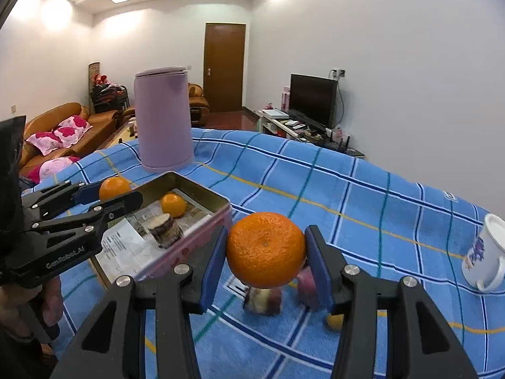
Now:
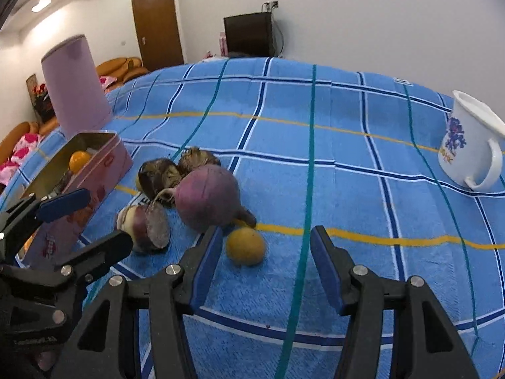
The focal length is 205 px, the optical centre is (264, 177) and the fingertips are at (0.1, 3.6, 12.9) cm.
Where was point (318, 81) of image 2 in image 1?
[391, 191]
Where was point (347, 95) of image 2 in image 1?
[409, 207]
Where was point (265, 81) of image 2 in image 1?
[350, 181]
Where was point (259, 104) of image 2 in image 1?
[343, 202]
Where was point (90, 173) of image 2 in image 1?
[202, 232]
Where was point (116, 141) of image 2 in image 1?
[228, 208]
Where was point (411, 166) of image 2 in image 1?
[442, 271]
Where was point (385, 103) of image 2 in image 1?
[435, 217]
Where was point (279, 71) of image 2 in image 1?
[362, 175]
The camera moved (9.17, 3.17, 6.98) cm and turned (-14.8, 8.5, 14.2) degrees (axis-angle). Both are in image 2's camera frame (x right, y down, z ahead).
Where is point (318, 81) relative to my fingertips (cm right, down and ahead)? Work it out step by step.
Same point in image 1: (391, 191)
Lens distortion: too large to triangulate
Depth by eye ≈ 27.5 cm
Right of the camera ≈ 8.1 cm
Down from the camera ≈ -14.4 cm
Offset = (right, down, depth) - fingertips = (8.1, -14.4, 27.5) - (0.1, 3.6, 12.9) = (8.0, -18.0, 14.6) cm
If I closed now, would that point be between the fingertips? no
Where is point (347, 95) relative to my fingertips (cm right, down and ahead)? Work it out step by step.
Same point in image 1: (409, 207)
Lens distortion: too large to triangulate
Depth by eye ≈ 26.3 cm
Right of the camera ≈ 11.9 cm
Down from the camera ≈ -11.9 cm
Offset = (right, down, depth) - fingertips = (11.9, -11.9, 26.3) - (0.1, 3.6, 12.9) = (11.8, -15.5, 13.4) cm
If I closed now, would that point be between the fingertips? no
